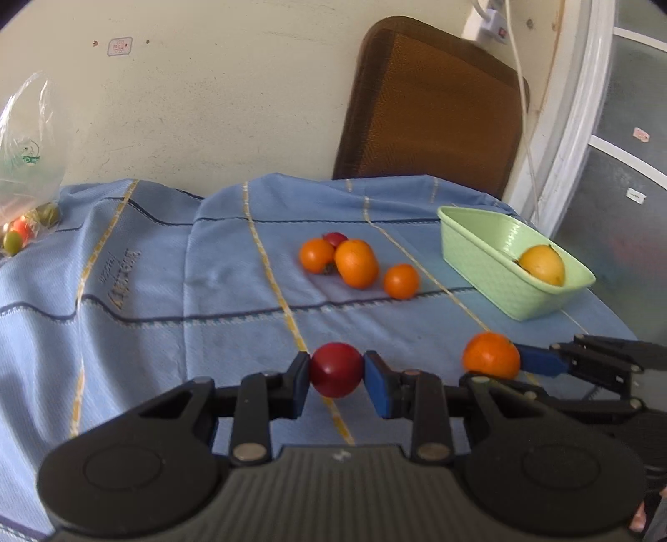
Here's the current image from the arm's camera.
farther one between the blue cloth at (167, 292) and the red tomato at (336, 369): The blue cloth.
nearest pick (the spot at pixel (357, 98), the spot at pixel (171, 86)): The spot at pixel (171, 86).
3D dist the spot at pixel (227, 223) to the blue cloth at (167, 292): 12.4cm.
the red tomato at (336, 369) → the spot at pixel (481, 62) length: 50.2cm.
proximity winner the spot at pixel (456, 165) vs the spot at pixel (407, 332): The spot at pixel (407, 332).
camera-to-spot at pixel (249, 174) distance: 39.6cm.
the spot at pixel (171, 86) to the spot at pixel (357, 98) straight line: 24.3cm.
